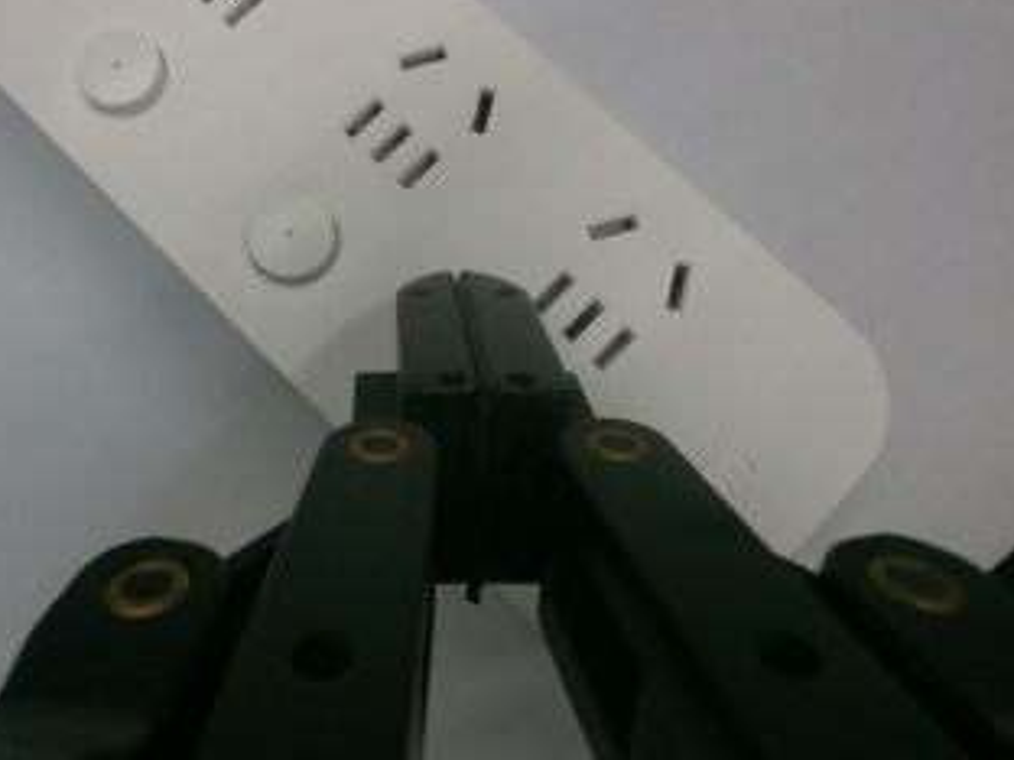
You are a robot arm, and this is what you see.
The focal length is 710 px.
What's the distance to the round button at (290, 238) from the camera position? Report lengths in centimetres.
11.2

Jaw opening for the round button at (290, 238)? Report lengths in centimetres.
1.4

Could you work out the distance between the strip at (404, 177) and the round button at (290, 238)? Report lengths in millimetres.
21

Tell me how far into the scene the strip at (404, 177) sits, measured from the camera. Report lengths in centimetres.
11.6

